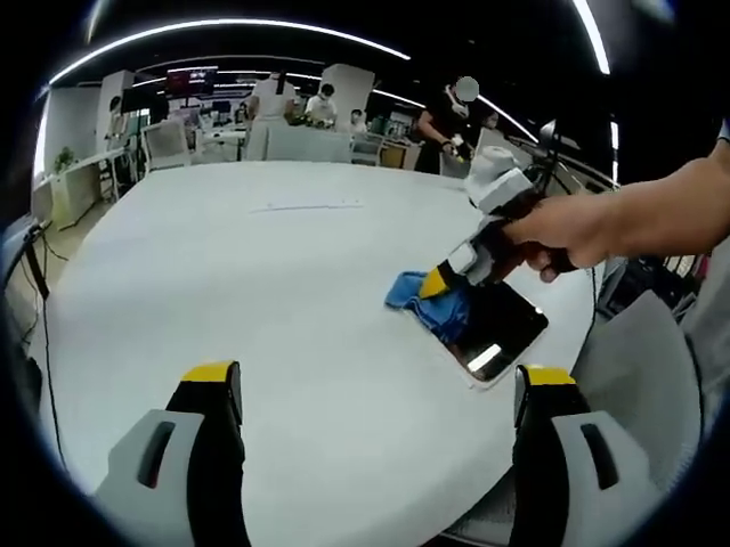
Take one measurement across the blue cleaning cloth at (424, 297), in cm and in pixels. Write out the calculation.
Actual size ≈ 10.7 cm
Edge pixels: (396, 279), (466, 325)
Size in pixels = √((466 − 396)² + (325 − 279)²) = 84 px
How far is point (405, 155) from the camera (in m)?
4.36
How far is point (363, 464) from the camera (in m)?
0.14
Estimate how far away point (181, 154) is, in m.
1.31
